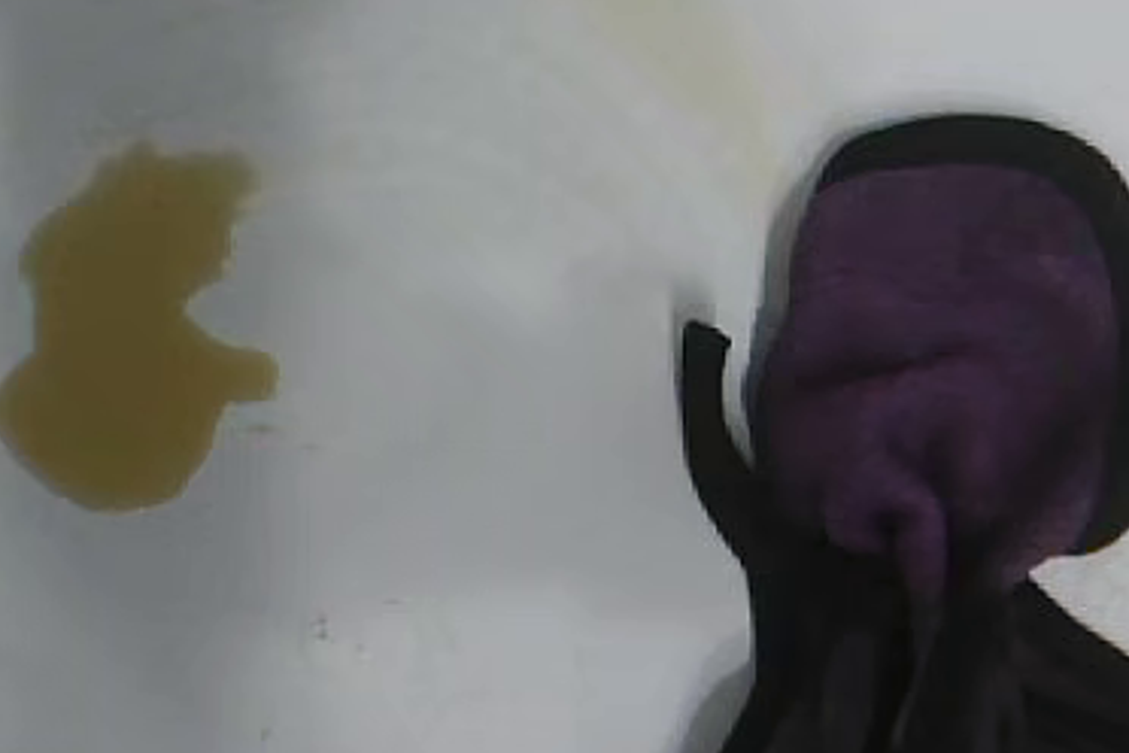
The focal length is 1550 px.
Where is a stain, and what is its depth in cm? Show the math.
Location: (122, 387)
Edge pixels: (105, 509), (187, 157)
Span in the image = sqrt((187 - 105)^2 + (509 - 157)^2) = 361 px
True span: about 6.8 cm
Distance from the camera = focal length * true span / span in the image = 1550 * 6.8 / 361 = 29.2 cm
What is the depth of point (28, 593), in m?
0.300
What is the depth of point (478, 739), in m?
0.280
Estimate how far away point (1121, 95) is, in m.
0.253
